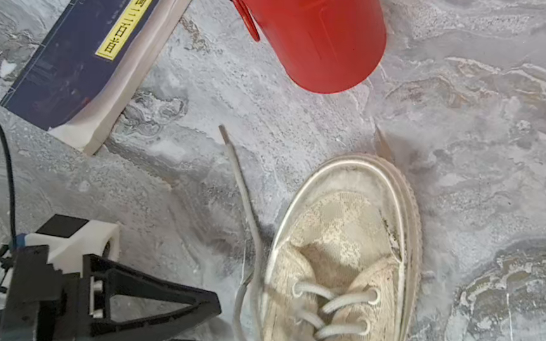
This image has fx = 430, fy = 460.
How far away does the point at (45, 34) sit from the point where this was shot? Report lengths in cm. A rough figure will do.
The depth is 50 cm.
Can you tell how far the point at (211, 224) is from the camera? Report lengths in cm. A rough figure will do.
It's about 35 cm away.
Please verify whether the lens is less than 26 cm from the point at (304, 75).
no
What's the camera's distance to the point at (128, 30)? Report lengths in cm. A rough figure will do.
42 cm or so.
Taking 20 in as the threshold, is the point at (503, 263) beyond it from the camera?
no
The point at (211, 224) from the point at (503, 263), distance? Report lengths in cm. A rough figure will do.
Straight line: 22 cm.
